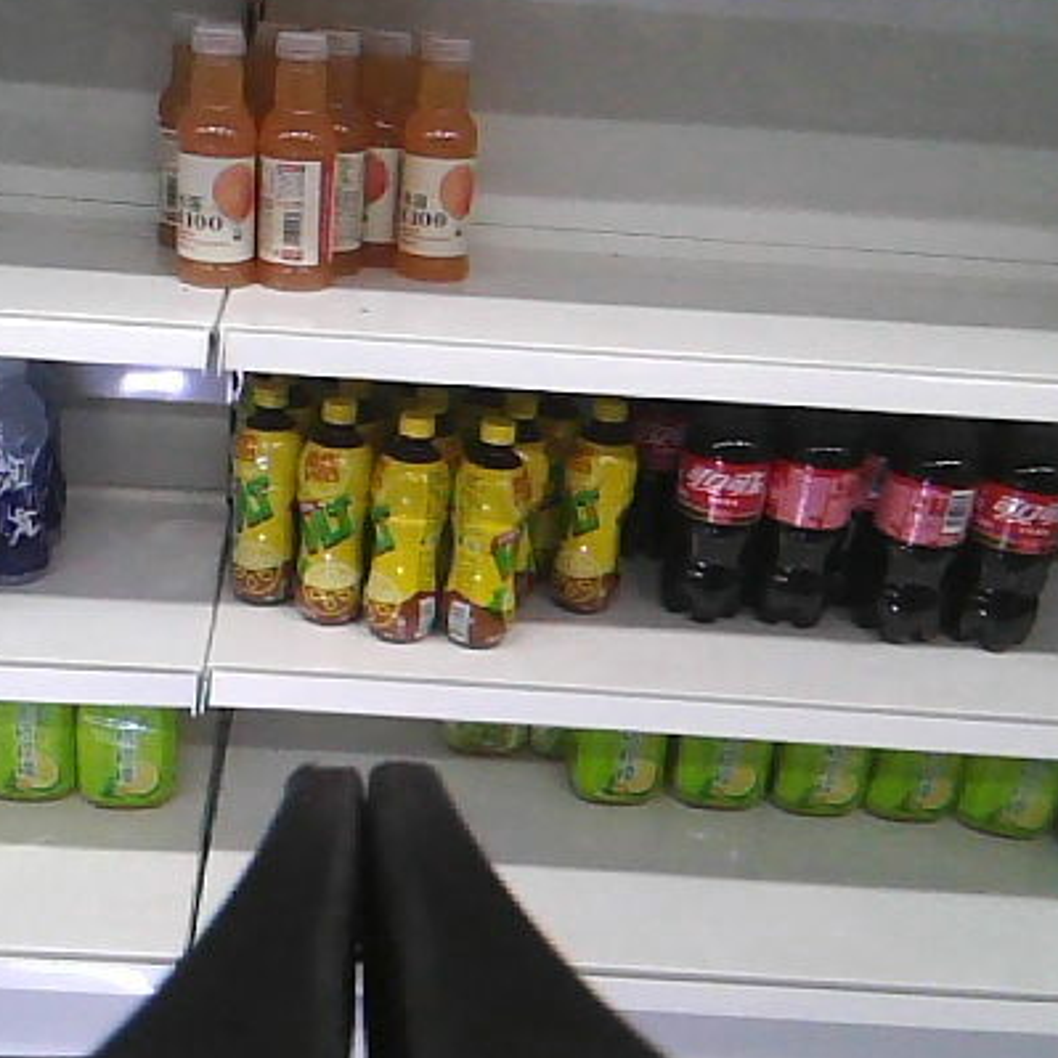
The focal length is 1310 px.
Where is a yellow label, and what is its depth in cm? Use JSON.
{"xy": [489, 494], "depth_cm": 109.2}
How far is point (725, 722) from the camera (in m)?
1.11
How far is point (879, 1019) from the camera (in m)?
1.17
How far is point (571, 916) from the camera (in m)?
1.22
